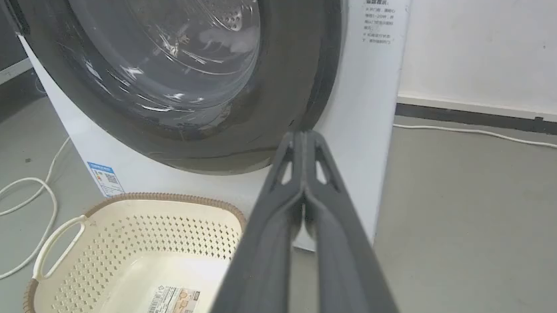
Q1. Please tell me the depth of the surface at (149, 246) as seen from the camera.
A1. ~0.675 meters.

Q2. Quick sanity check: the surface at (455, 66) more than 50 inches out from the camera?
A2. No.

